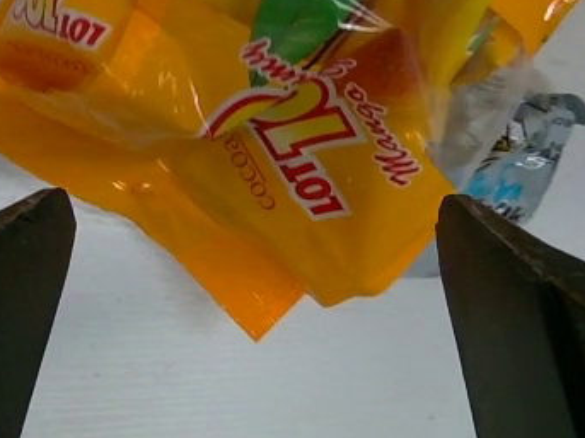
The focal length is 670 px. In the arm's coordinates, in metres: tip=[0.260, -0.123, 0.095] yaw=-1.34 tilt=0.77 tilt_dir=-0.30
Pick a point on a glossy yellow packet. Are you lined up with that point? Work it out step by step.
Glossy yellow packet: at (225, 57)
Going straight down, the gripper lands at: (181, 151)
Error right in the image ≈ 0.000 m
Error up in the image ≈ 0.032 m
Image right, in the arm's axes = (cos(yaw), sin(yaw)) = (cos(-1.34), sin(-1.34)) = (0.229, -0.973)
Image up, in the arm's axes = (-sin(yaw), cos(yaw)) = (0.973, 0.229)
Move = error right × image right + error up × image up = 0.000 × (0.229, -0.973) + 0.032 × (0.973, 0.229) = (0.031, 0.007) m
Goal = tip + move = (0.260, -0.123) + (0.031, 0.007) = (0.291, -0.116) m
Distance to move = √(0.031² + 0.007²) = 0.032 m
Lined up (within 0.02 m)? 0.032 ≥ 0.02, so no
